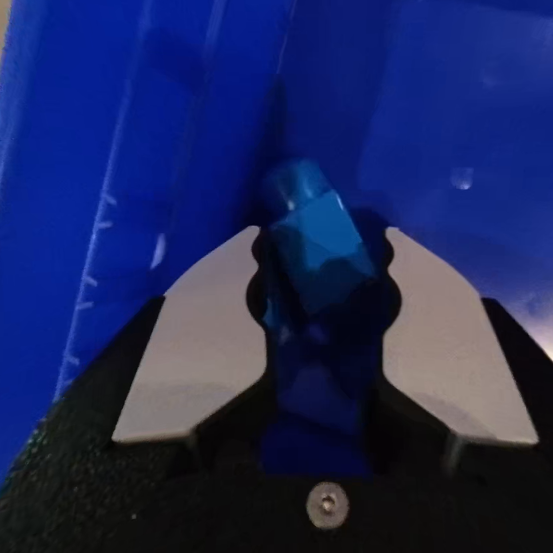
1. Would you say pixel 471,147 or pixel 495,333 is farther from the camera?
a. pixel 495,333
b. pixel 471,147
b. pixel 471,147
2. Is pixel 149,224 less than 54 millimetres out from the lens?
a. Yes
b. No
b. No
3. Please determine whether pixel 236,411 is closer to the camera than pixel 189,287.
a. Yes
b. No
a. Yes
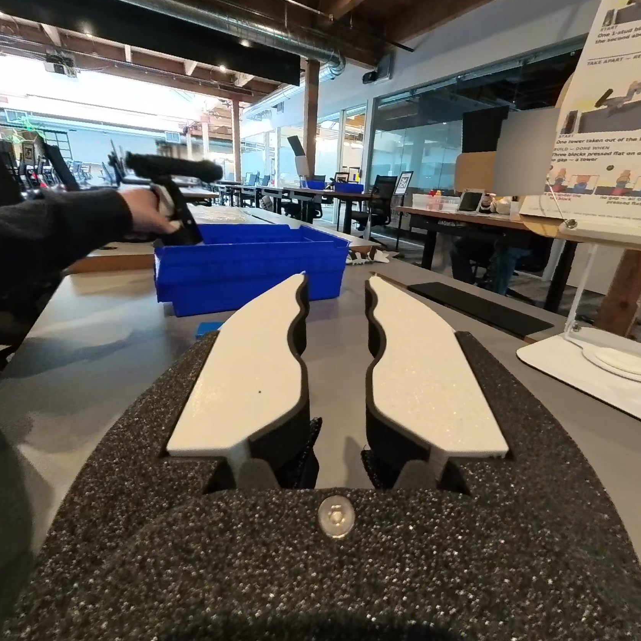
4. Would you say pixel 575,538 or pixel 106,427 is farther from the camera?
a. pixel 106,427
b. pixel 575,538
a. pixel 106,427
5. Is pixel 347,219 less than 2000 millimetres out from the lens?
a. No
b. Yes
a. No
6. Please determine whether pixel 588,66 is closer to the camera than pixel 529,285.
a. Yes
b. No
a. Yes
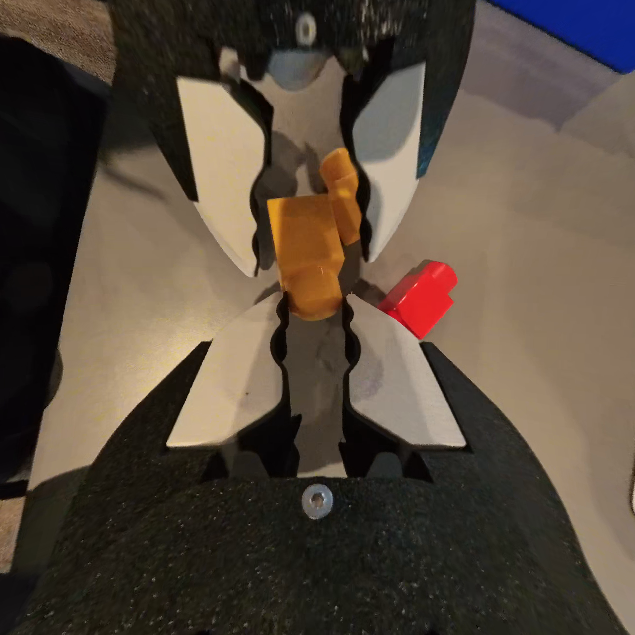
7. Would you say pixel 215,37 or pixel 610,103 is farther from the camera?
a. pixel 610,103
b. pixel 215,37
a. pixel 610,103
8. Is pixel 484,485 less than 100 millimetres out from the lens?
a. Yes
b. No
a. Yes
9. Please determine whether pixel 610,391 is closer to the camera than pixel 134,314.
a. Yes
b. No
b. No
